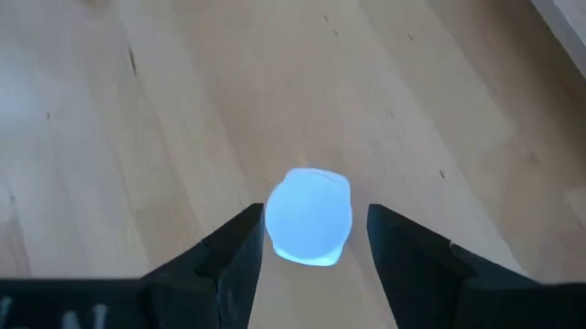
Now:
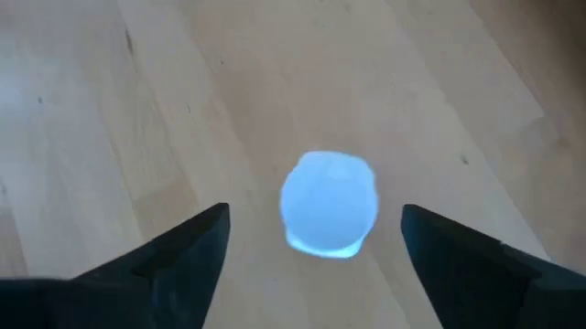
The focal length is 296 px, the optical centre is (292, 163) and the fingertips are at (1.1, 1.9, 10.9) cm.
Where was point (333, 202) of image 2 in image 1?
[312, 215]
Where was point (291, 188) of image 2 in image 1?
[276, 203]
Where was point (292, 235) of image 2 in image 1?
[278, 245]
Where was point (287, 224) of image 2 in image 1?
[272, 236]
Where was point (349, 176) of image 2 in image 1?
[328, 191]
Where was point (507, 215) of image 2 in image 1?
[482, 225]
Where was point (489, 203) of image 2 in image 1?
[465, 214]
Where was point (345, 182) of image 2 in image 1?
[324, 197]
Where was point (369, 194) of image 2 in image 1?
[345, 206]
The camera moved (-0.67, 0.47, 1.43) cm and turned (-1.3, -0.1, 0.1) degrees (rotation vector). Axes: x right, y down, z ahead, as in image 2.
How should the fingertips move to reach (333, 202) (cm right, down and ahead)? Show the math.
Same point in image 1: (312, 215)
Lens distortion: small
Without the rotation = (312, 215) rotated by (1.3, 0.1, -0.1) degrees = (313, 208)
Parallax in x = 313 − 333 = -20 px
Pixels from centre = 313 − 292 = 21 px
Depth = (focal length × move right − pixels from centre × move ahead) / parallax = (296 × (-0.67) − 21 × 1.43) / (-20) = (-198.32 − 30.03) / (-20) = -228.35 / (-20) = 11.4 cm
Right of the camera = (x − centre x) × depth / focal length = (333 − 292) × 11.4 / 296 = 1.6 cm
Down from the camera = (y − centre y) × depth / focal length = (202 − 163) × 11.4 / 296 = 1.5 cm
From the fingertips = (right, down, depth) − fingertips = (1.6, 1.5, 11.4) − (1.1, 1.9, 10.9) = (0.5, -0.4, 0.5) cm
Between the fingers? maybe
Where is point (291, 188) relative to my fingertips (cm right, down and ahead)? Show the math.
Same point in image 1: (276, 203)
Lens distortion: small
Without the rotation = (276, 203) rotated by (1.3, 0.1, -0.1) degrees = (277, 196)
Parallax in x = 277 − 291 = -14 px
Pixels from centre = 277 − 292 = -15 px
Depth = (focal length × move right − pixels from centre × move ahead) / parallax = (296 × (-0.67) − (-15) × 1.43) / (-14) = (-198.32 − (-21.45)) / (-14) = -176.87 / (-14) = 12.6 cm
Right of the camera = (x − centre x) × depth / focal length = (291 − 292) × 12.6 / 296 = 0.0 cm
Down from the camera = (y − centre y) × depth / focal length = (188 − 163) × 12.6 / 296 = 1.1 cm
From the fingertips = (right, down, depth) − fingertips = (0.0, 1.1, 12.6) − (1.1, 1.9, 10.9) = (-1.1, -0.8, 1.7) cm
Between the fingers? no
